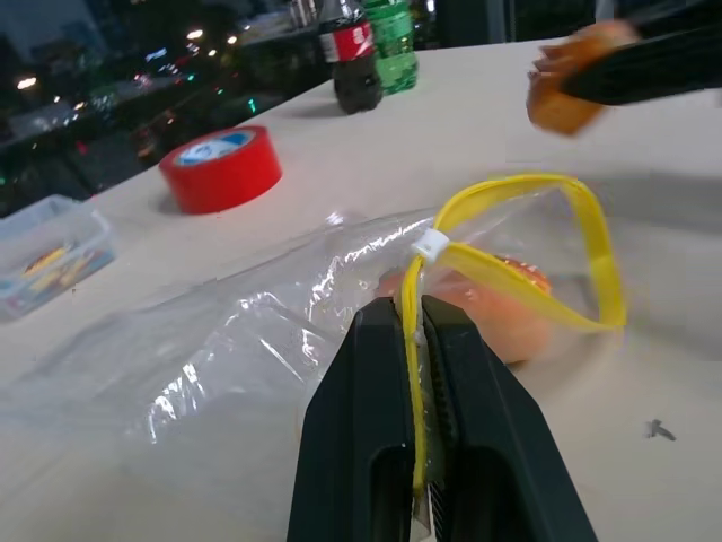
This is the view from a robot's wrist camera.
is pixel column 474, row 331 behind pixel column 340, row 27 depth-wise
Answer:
No.
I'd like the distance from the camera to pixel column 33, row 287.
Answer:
0.336 meters.
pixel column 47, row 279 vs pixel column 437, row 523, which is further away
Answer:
Pixel column 47, row 279.
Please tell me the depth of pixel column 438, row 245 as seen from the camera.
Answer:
0.099 meters.
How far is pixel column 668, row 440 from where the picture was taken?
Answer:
0.134 meters.
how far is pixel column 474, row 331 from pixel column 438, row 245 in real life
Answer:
0.028 meters.
